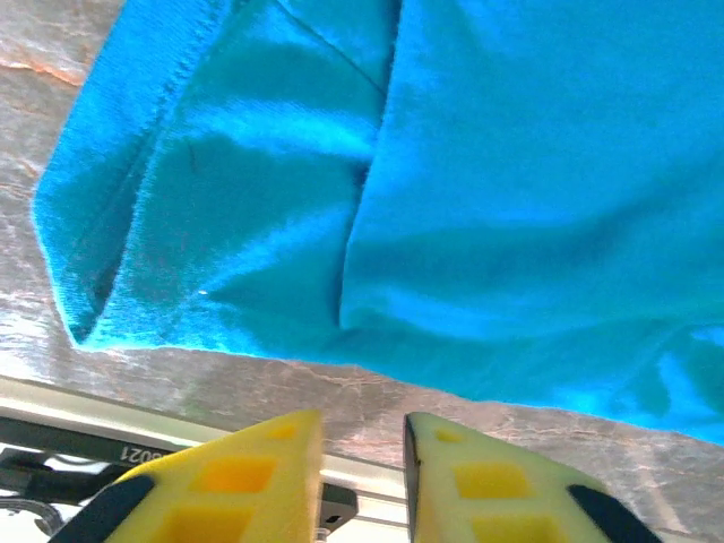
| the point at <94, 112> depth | 10 centimeters |
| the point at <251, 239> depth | 12 centimeters |
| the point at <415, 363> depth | 16 centimeters |
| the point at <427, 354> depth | 16 centimeters |
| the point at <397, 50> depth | 10 centimeters |
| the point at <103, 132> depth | 10 centimeters |
